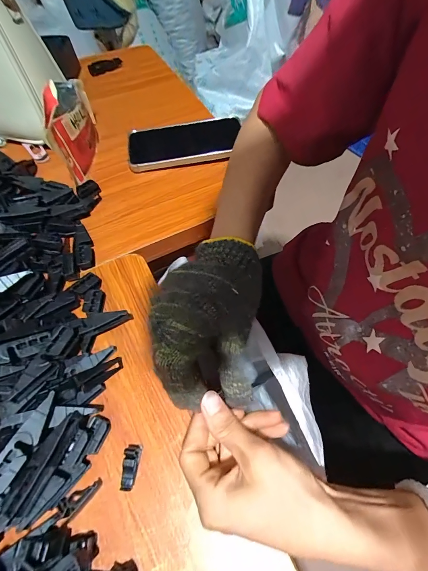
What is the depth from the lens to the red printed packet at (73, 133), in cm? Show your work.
Edge pixels: (64, 81), (78, 186)
Physical span parallel to the image plane ≈ 14.4 cm
Apparent span = √((78 - 64)² + (186 - 81)²) = 106 px
Focal length ≈ 290 px
Distance = focal length · physical span / apparent span = 290 · 14.4 / 106 = 39.4 cm
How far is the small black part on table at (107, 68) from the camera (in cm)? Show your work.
Edge pixels: (88, 71), (122, 60)
Physical span parallel to the image plane ≈ 6.9 cm
Apparent span = √((122 - 88)² + (71 - 60)²) = 36 px
Distance = focal length · physical span / apparent span = 290 · 6.9 / 36 = 55.6 cm
